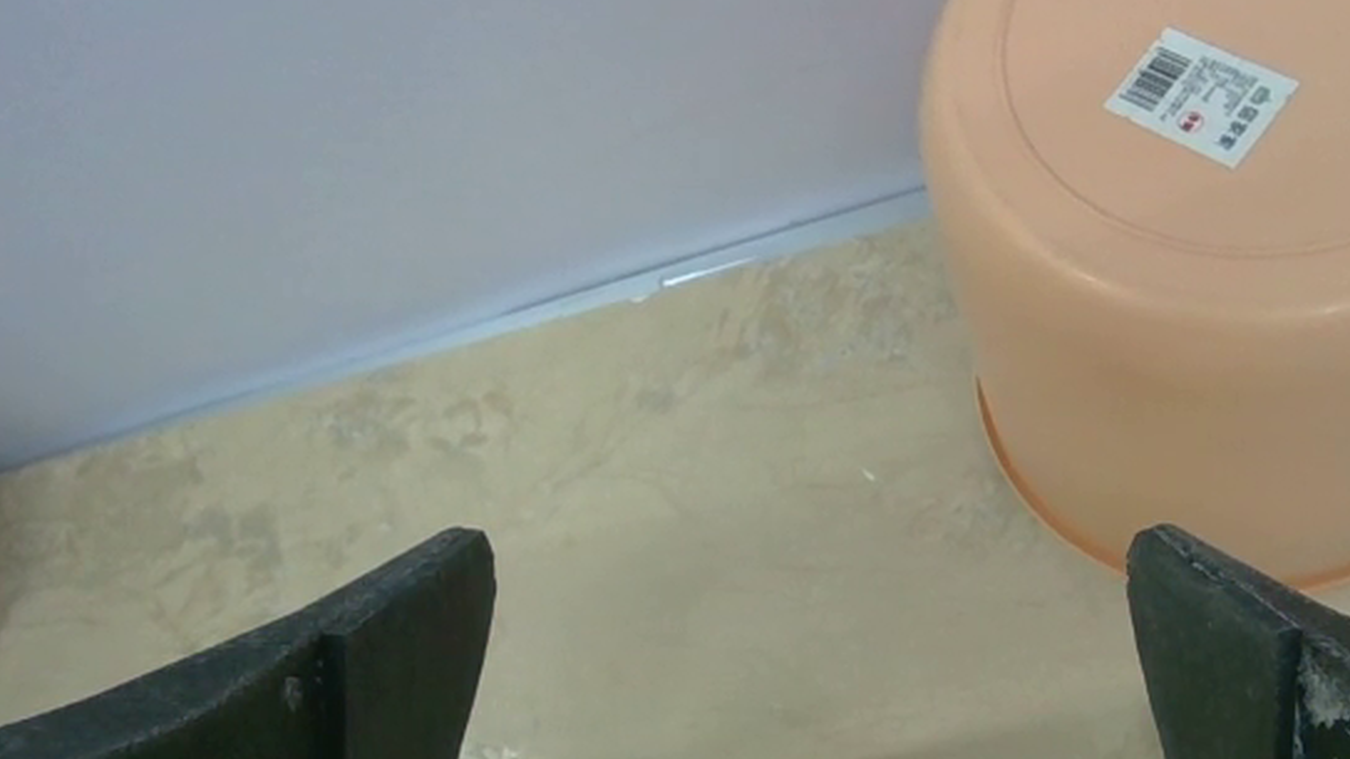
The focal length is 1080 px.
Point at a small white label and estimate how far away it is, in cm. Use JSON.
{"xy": [1204, 95], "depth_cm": 30.0}
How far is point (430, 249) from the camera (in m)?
0.612
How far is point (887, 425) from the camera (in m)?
0.566
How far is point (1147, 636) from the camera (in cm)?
14.3
